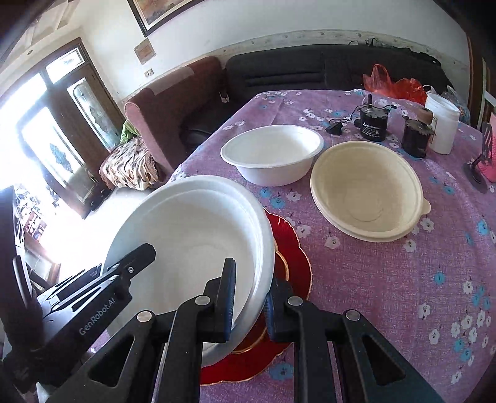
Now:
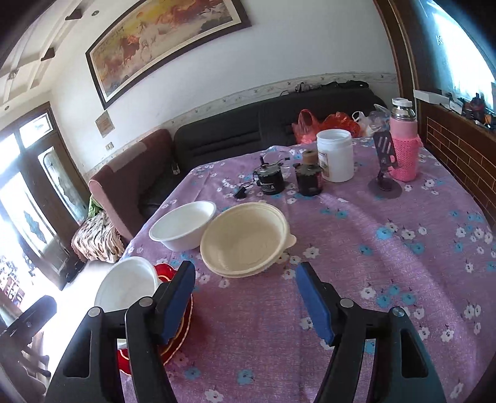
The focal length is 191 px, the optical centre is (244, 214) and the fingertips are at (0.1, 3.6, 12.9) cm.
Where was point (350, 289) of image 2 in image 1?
[456, 278]
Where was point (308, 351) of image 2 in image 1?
[419, 345]
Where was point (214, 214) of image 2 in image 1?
[323, 144]
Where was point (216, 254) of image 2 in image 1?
[326, 198]
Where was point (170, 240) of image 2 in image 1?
[256, 168]
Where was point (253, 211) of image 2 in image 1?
[374, 154]
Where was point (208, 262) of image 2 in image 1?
[325, 207]
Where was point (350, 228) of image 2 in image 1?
[457, 209]
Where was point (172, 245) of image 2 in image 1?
[253, 176]
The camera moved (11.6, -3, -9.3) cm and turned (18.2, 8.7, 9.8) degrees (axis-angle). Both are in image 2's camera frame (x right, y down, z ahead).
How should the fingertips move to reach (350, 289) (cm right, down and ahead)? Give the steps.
In image 1: (456, 278)
Lens distortion: too large to triangulate
Depth by eye: about 21.7 cm
Right of the camera: about 14.3 cm
Down from the camera: about 10.1 cm
From the fingertips = (right, down, depth) - fingertips = (14.3, 10.1, 21.7) - (0.1, 3.6, 12.9) = (14.2, 6.5, 8.8) cm
Between the fingers? no
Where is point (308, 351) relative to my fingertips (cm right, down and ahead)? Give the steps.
In image 1: (419, 345)
Lens distortion: too large to triangulate
Depth by eye: about 17.3 cm
Right of the camera: about 7.5 cm
Down from the camera: about 16.1 cm
From the fingertips = (right, down, depth) - fingertips = (7.5, 16.1, 17.3) - (0.1, 3.6, 12.9) = (7.4, 12.5, 4.4) cm
Between the fingers? no
